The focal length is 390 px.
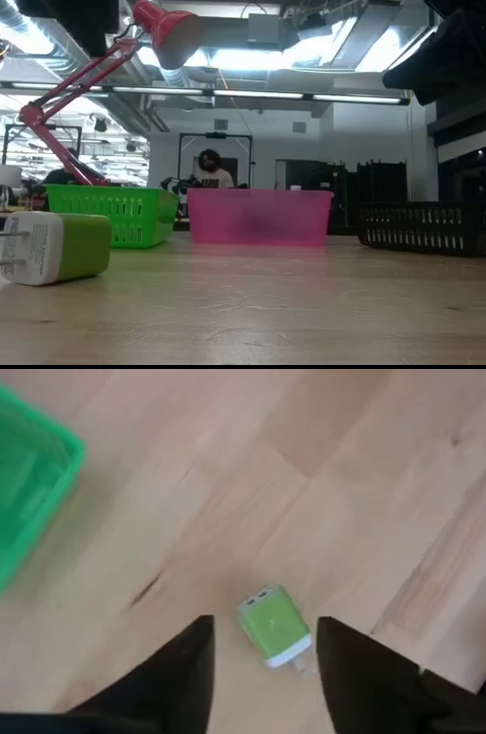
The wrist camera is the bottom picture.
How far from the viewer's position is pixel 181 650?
7.9cm

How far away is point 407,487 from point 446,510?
0.034 m

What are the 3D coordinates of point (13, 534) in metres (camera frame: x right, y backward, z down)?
(-0.139, -0.229, -0.011)

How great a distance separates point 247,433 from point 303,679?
167 millimetres

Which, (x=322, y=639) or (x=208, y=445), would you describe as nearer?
(x=322, y=639)

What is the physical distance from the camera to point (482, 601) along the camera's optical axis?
293 mm

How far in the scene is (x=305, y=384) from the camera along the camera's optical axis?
10.55 inches

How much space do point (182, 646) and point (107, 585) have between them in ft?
0.569

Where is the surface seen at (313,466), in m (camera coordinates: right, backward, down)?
(0.046, -0.268, -0.056)

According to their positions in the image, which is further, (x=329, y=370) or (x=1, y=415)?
(x=329, y=370)

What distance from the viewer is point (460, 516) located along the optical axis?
0.949 ft

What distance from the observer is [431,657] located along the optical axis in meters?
0.284

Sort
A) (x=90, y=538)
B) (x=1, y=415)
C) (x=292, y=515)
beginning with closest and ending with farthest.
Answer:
(x=1, y=415) < (x=90, y=538) < (x=292, y=515)

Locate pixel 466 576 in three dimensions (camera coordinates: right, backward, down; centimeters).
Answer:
(16.0, -29.0, 1.8)

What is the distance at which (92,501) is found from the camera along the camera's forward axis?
23.9 cm

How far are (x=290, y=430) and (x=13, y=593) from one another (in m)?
0.203

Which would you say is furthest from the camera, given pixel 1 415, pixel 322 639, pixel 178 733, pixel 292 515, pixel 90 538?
pixel 292 515

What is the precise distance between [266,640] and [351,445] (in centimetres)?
14.5

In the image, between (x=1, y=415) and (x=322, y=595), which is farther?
(x=322, y=595)

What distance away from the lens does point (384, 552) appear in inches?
10.92

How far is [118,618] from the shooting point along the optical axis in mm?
240

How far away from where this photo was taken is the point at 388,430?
0.915ft

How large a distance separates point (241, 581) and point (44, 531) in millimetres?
126
